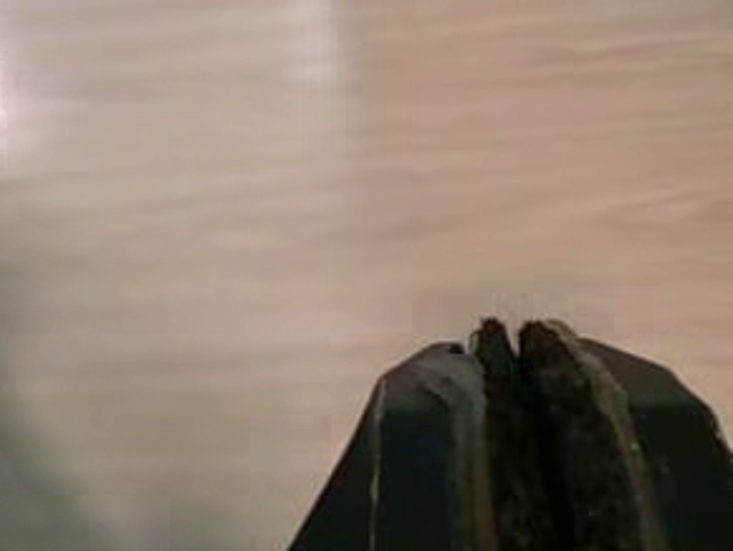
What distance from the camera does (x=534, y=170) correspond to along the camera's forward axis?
32.41 inches

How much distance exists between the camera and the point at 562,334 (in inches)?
3.51

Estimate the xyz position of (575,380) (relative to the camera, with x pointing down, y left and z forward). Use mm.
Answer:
(8, -16, 80)

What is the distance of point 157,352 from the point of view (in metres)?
0.826

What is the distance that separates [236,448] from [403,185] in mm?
246

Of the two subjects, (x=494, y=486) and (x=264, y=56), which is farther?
(x=264, y=56)

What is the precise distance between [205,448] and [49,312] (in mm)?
177

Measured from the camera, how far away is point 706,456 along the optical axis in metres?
0.073

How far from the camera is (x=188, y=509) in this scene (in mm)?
794

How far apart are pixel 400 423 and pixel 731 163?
2.597ft

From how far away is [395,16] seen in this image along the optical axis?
0.890m

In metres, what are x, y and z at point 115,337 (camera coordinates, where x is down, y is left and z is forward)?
(0.050, 0.201, 0.835)

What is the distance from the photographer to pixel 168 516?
0.795 m

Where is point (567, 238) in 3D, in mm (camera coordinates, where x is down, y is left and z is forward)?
(-28, -158, 801)

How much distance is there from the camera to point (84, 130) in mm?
899

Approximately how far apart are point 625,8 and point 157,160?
415 millimetres

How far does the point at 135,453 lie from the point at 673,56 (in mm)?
539

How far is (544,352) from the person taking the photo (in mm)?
86

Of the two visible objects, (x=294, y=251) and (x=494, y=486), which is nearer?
(x=494, y=486)

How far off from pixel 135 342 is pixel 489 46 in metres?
0.380

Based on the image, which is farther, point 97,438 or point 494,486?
point 97,438
